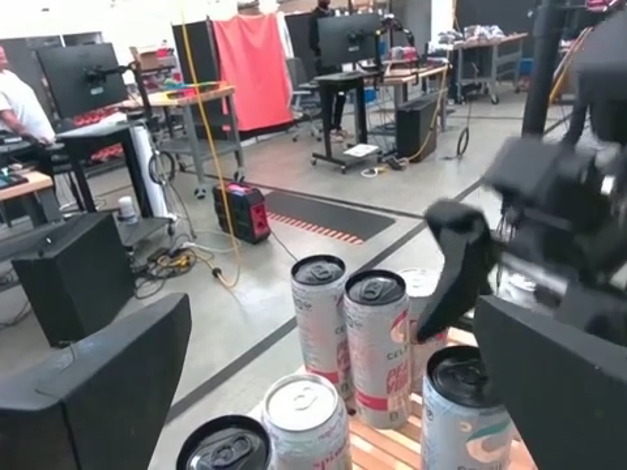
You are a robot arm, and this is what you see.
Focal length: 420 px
**Question:** Measuring horizontal pixel position from the image's left edge, is the black-topped can @ (229, 444) nearer to that edge than the white can @ (376, 298)?
A) no B) yes
**Answer:** B

**Question:** Seen from the camera, is the motion right or left when the hand shifts sideways from where the white can @ (376, 298) is to where the black-topped can @ (229, 444) is?
A) right B) left
**Answer:** B

**Question:** Which of the white can @ (376, 298) or the black-topped can @ (229, 444) could the wrist camera touch with a shorter straight move?
A) the white can B) the black-topped can
**Answer:** B

